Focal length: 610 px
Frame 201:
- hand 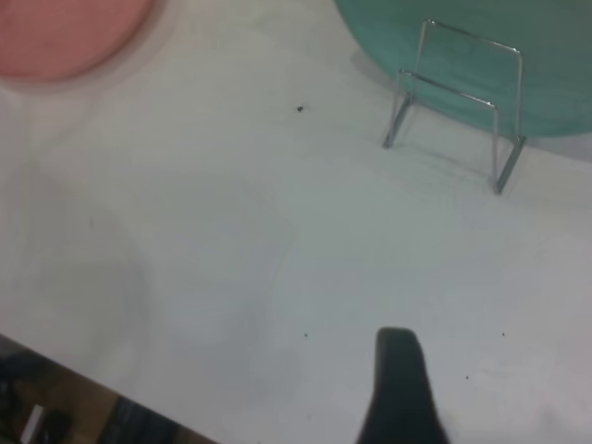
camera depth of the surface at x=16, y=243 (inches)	18.9
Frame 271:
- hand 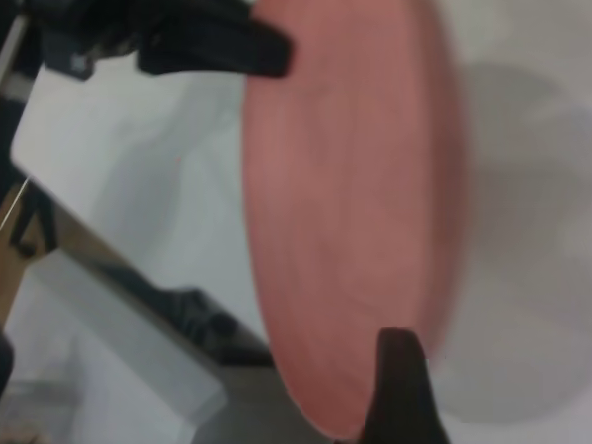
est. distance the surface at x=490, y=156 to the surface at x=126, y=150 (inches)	15.2
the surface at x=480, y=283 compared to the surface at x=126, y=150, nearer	surface at x=480, y=283
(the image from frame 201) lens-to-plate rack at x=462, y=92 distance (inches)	16.6
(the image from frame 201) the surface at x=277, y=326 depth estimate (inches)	16.4
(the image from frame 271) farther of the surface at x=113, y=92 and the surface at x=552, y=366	surface at x=113, y=92
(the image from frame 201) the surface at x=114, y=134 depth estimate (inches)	19.6
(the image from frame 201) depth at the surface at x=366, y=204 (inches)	17.1
